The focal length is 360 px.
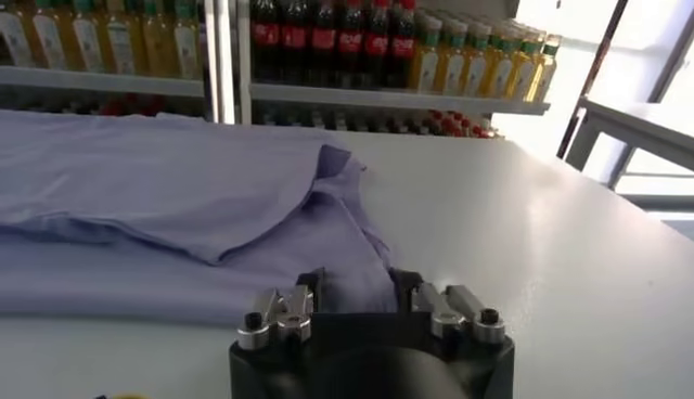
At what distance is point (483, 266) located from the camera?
0.248 meters

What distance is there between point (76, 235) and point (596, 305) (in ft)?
1.161

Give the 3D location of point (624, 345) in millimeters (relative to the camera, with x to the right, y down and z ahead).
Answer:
(157, 81, 204)

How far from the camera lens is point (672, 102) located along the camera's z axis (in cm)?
185.4

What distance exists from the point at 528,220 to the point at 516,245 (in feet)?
0.150

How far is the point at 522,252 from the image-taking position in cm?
26.7

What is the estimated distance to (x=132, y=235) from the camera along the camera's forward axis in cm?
25.1

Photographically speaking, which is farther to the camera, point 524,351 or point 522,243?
point 522,243

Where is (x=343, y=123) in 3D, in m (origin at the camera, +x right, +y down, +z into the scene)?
(-0.023, -0.233, 1.040)

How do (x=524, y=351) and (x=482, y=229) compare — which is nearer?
(x=524, y=351)

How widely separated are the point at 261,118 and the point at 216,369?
3.152ft

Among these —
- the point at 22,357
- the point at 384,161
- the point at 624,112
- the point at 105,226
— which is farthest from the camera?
the point at 624,112

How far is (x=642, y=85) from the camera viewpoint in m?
1.837

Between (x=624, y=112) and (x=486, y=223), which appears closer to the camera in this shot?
(x=486, y=223)

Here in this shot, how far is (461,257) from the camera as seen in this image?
0.831 ft

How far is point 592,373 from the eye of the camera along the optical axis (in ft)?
0.612

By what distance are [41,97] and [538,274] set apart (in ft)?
4.255

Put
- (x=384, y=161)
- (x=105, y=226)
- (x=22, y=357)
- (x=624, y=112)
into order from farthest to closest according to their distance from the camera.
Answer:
(x=624, y=112) > (x=384, y=161) > (x=105, y=226) > (x=22, y=357)

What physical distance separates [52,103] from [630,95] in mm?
2457

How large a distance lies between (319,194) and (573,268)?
7.80 inches

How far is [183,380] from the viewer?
0.158 meters

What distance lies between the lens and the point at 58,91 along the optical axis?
1034mm

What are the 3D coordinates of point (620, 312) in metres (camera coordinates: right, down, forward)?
(0.171, 0.069, 0.226)
